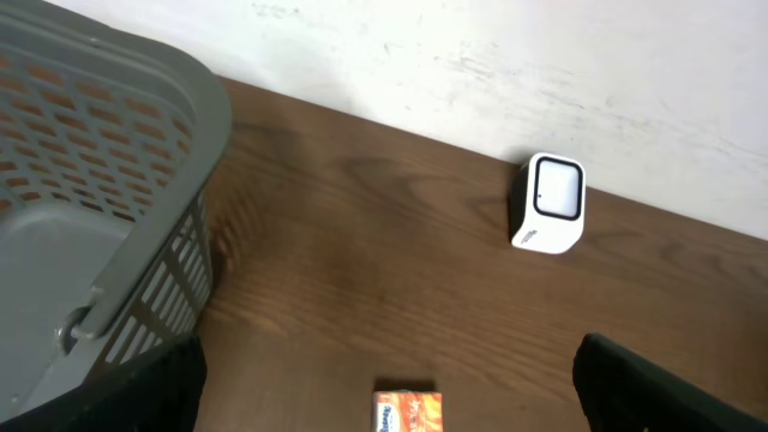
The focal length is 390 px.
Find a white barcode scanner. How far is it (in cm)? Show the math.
Position in the image: (547, 193)
Edges: (544, 252), (549, 153)
Size in the image = √((549 - 544)² + (252 - 153)²) = 99 px
Actual size ≈ 14.0 cm
Depth = focal length · actual size / size in the image = 390 · 14.0 / 99 = 55.2 cm
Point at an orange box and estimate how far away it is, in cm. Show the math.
Position in the image: (409, 412)
Edges: (376, 411), (441, 411)
Size in the image = 441 - 376 = 65 px
Actual size ≈ 6.9 cm
Depth = focal length · actual size / size in the image = 390 · 6.9 / 65 = 41.4 cm
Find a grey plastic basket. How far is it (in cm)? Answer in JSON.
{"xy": [115, 119], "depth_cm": 33.4}
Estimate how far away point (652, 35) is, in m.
0.435
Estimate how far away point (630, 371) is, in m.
0.076
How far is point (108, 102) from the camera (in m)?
0.303
